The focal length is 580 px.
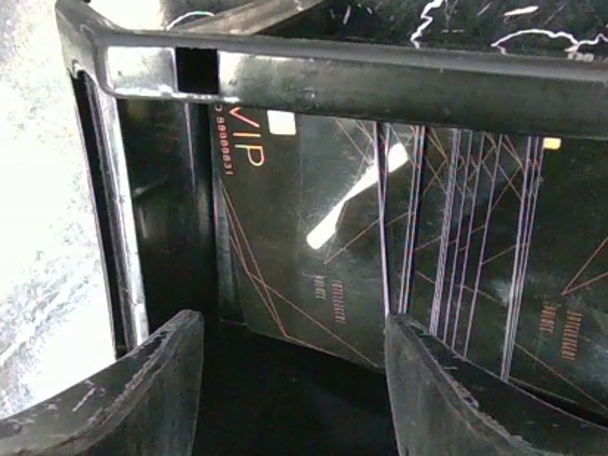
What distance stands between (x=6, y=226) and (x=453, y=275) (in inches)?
6.44

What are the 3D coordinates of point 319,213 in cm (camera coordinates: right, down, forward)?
(0.4, -0.4, 15.9)

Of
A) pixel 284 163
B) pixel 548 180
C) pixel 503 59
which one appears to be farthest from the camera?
pixel 284 163

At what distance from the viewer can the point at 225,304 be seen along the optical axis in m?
0.19

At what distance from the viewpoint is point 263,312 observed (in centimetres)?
18.6

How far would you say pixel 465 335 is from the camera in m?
0.16

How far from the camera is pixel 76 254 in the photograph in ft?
0.70

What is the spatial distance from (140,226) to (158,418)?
0.06 meters

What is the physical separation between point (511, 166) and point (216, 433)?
10.5cm

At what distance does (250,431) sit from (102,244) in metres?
0.07

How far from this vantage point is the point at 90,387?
0.09 meters

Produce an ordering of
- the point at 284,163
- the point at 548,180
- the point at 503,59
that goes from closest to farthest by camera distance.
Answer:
the point at 503,59, the point at 548,180, the point at 284,163

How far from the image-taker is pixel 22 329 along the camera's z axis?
0.779 feet

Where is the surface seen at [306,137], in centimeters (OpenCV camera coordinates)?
(0.1, -2.4, 15.4)

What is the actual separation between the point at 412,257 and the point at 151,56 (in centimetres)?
9.1

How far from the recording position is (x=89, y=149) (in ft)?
0.50

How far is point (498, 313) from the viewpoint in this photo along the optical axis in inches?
5.98

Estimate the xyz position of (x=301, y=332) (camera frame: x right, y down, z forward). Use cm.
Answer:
(-0.1, 3.3, 18.1)

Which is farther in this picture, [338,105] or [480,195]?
[480,195]

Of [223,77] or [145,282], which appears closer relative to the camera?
[223,77]

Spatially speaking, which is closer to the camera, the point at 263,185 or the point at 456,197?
the point at 456,197

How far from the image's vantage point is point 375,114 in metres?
0.08
